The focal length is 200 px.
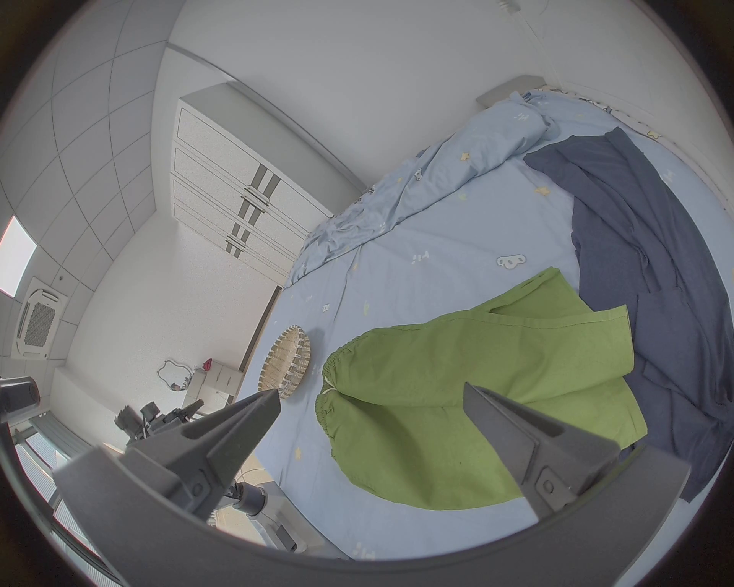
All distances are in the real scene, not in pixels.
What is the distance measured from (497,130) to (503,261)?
45.5 cm

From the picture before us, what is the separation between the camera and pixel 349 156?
4.781 ft

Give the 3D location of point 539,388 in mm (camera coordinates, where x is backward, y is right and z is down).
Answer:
(-171, 204, 110)

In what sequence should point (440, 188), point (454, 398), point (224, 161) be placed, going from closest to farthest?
point (454, 398) < point (440, 188) < point (224, 161)

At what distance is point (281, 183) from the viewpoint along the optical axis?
1228mm

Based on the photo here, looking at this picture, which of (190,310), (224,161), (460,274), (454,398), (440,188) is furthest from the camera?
(190,310)

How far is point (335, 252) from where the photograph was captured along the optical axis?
94.3cm

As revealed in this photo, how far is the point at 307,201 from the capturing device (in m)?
1.339

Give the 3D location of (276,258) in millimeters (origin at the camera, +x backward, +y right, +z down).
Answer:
(-2008, -962, -386)

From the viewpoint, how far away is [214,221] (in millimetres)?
1677

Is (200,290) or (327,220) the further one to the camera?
(200,290)

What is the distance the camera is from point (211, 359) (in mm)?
2457

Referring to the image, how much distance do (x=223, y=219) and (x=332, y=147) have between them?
1.250 meters

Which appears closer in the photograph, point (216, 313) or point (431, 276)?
point (431, 276)

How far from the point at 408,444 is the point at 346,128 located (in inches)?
71.61

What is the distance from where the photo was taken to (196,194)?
137.6 centimetres

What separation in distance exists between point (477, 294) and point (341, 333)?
0.381 meters

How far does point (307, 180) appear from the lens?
1.289m

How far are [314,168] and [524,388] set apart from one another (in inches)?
67.84

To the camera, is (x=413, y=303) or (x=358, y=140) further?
(x=358, y=140)

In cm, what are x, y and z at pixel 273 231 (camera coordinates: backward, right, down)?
(-166.2, -84.1, -57.1)

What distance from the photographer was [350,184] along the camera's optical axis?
1627 millimetres

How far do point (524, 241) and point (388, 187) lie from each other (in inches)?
24.64
